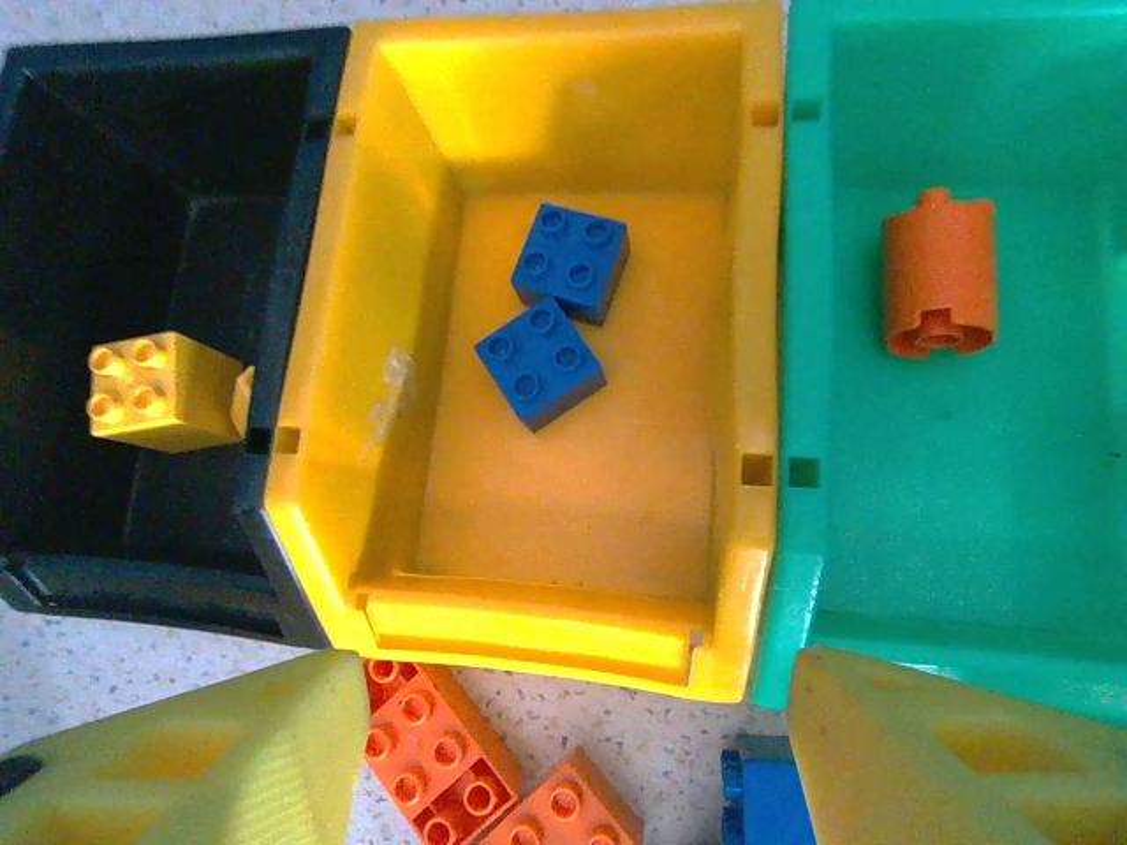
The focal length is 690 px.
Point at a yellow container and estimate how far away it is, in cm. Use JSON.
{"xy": [592, 546], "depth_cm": 22.8}
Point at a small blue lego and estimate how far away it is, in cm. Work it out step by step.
Pixel: (573, 256)
Edge pixels: (524, 248), (619, 276)
Apparent span = √((619 - 524)² + (276 - 248)²) = 99 px
Real span ≈ 3.3 cm
Depth = focal length × real span / apparent span = 690 × 3.3 / 99 = 23.0 cm
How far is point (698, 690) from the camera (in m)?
0.183
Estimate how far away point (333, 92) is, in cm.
19.3
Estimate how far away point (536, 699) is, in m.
0.225
